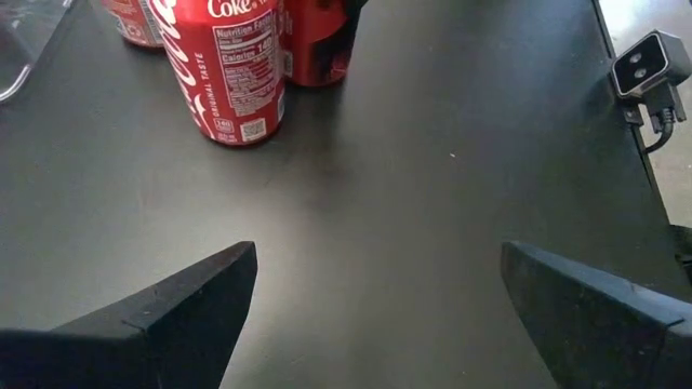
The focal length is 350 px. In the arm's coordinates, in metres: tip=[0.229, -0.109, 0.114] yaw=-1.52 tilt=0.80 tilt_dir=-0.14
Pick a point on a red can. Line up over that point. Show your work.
Red can: pixel (234, 65)
Going straight down, the gripper lands at: (329, 309)
Error right in the picture ~ -0.063 m
Error up in the picture ~ 0.109 m
Picture right, in the arm's axes = (cos(yaw), sin(yaw)) = (cos(-1.52), sin(-1.52)) = (0.051, -0.999)
Picture up, in the arm's axes = (-sin(yaw), cos(yaw)) = (0.999, 0.051)
Move = error right * picture right + error up * picture up = -0.063 * (0.051, -0.999) + 0.109 * (0.999, 0.051) = (0.106, 0.068) m
Target = tip + move = (0.229, -0.109) + (0.106, 0.068) = (0.335, -0.041) m
Distance to move = sqrt(0.106**2 + 0.068**2) = 0.126 m
Lined up before moving (within 0.02 m)? 0.126 >= 0.02, so no
